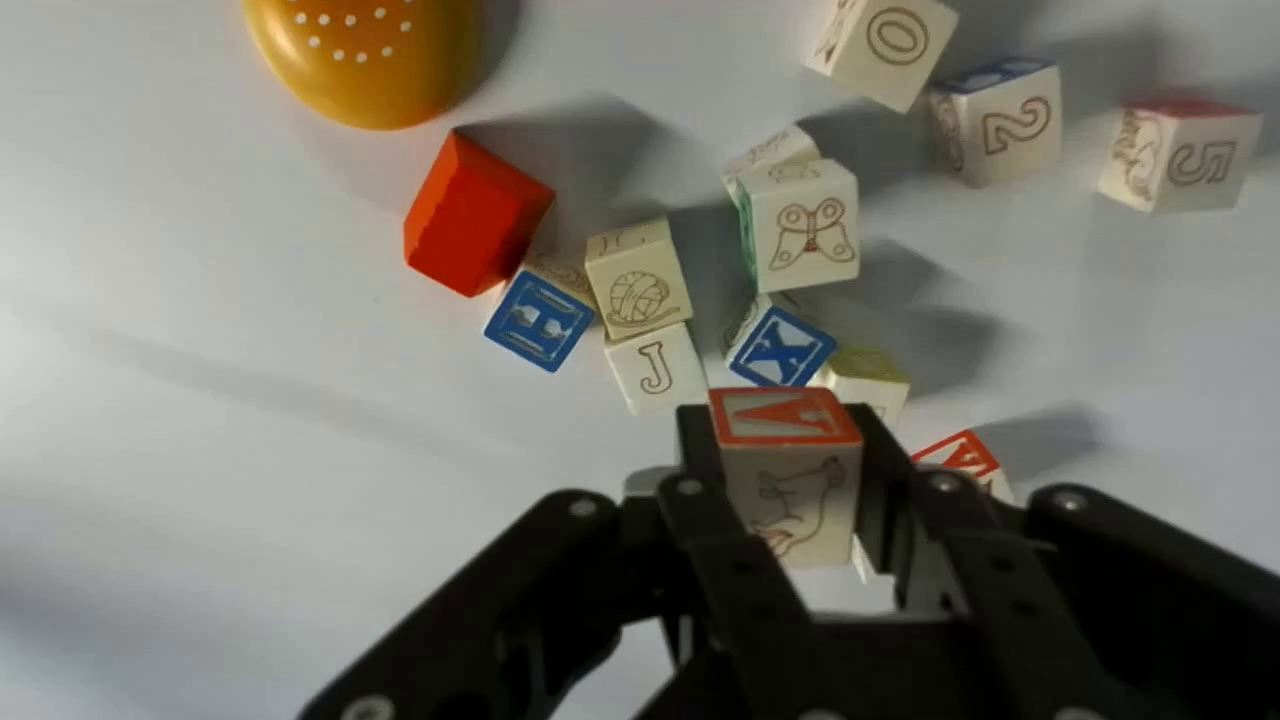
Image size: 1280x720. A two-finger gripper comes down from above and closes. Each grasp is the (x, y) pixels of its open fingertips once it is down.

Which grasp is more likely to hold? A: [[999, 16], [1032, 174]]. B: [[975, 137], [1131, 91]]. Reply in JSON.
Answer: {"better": "A", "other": "finger_hits_object"}

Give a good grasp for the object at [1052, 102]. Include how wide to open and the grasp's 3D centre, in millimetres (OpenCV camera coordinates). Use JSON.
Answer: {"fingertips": [[960, 204], [997, 14]], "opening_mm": 62, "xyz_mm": [114, -86, 251]}

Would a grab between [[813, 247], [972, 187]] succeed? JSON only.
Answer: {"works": false, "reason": "finger_hits_object"}

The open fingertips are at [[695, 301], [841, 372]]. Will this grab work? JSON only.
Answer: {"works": false, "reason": "misses"}

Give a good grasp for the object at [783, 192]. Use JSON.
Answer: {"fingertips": [[698, 213], [864, 181]]}

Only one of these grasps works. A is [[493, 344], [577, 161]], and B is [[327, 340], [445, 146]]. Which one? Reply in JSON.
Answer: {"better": "A", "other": "finger_hits_object"}

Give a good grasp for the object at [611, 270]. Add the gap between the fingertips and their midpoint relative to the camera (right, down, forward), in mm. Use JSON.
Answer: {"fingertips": [[473, 348], [582, 144]], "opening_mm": 89, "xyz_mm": [-43, -41, 265]}

